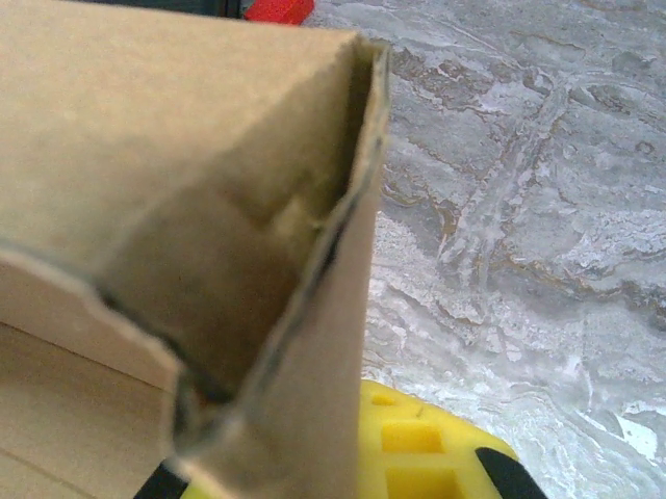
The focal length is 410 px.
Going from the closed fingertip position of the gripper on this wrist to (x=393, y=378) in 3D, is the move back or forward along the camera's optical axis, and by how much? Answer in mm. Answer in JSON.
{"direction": "forward", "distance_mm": 236}

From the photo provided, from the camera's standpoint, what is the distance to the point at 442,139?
35.5cm

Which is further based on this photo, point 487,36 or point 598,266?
point 487,36

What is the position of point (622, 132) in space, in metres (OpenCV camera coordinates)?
(0.247, -0.101, 0.345)

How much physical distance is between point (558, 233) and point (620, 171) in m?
0.077

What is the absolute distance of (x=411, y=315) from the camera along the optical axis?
0.335m

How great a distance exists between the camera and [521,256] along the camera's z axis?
0.336m

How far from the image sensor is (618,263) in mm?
329

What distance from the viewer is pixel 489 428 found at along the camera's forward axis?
31.8 cm

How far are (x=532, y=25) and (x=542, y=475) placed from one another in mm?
383

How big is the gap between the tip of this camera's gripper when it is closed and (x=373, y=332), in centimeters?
24.6

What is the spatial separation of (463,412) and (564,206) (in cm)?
19.0

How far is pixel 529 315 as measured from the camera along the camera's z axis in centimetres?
32.9

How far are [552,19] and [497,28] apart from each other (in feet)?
0.160

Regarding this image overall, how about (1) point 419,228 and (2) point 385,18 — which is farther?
(2) point 385,18

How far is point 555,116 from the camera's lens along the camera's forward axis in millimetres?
351

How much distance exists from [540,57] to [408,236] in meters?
0.202

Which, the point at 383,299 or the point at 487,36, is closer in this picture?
the point at 383,299

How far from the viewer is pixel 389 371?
330mm

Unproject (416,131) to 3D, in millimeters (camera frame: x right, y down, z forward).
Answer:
(73, -105, 358)

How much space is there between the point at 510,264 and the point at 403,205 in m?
0.101

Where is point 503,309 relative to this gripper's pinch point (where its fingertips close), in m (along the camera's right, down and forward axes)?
(0.137, 0.013, 0.238)

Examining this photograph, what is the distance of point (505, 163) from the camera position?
1.143 feet

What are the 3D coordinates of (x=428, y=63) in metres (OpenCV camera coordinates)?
(0.085, -0.169, 0.367)

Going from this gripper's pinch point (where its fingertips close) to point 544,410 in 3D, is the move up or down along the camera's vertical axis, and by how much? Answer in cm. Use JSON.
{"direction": "down", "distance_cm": 9.1}
